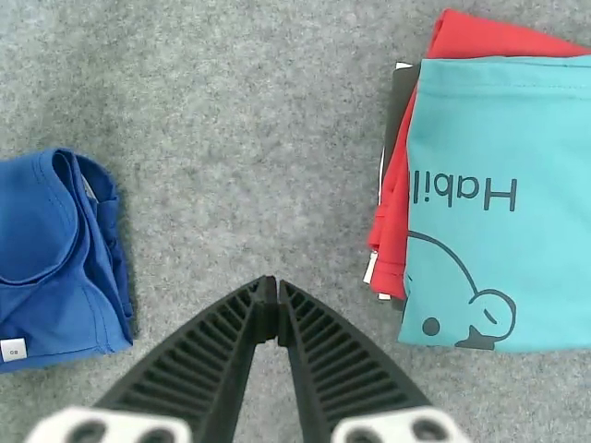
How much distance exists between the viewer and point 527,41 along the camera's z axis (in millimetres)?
245

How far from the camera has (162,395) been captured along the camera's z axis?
8.3 centimetres

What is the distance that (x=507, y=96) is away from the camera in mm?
226

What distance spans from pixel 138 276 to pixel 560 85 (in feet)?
0.96

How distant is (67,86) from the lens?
0.31 metres

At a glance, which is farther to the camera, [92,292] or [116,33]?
[116,33]

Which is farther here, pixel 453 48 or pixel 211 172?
pixel 211 172

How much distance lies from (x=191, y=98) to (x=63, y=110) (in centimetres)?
9.6

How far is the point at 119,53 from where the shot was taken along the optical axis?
31.3 cm

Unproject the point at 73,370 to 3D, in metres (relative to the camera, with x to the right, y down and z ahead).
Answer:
(-0.166, 0.107, 0.300)

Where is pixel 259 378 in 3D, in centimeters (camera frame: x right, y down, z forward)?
(-3.3, 11.2, 29.7)

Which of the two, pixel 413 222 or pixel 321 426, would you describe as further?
pixel 413 222

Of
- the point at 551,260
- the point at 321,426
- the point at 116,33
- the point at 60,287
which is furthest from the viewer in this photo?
the point at 116,33

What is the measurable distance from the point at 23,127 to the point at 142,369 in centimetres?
30.1

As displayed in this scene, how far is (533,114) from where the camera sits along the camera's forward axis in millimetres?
228

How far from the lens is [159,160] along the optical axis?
1.009ft

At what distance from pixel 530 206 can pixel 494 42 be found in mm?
98

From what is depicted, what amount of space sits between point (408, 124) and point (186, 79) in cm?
16.8

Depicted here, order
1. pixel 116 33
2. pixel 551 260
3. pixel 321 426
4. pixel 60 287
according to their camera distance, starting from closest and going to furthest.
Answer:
1. pixel 321 426
2. pixel 551 260
3. pixel 60 287
4. pixel 116 33

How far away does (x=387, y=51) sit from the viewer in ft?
1.02

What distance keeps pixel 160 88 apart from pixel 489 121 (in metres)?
0.23

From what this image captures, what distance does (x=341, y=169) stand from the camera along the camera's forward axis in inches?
12.03

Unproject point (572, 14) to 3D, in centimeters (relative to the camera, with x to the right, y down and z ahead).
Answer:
(20.2, -15.7, 31.3)
